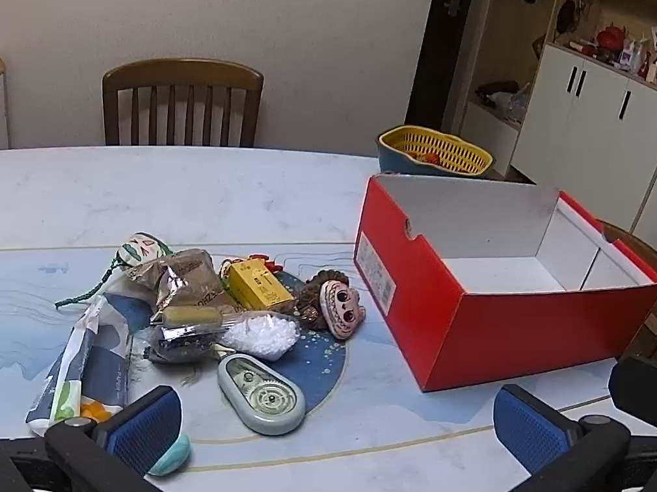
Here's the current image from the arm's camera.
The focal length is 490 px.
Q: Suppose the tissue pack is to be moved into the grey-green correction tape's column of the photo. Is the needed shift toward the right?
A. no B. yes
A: B
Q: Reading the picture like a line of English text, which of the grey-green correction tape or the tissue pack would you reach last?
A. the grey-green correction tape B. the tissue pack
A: A
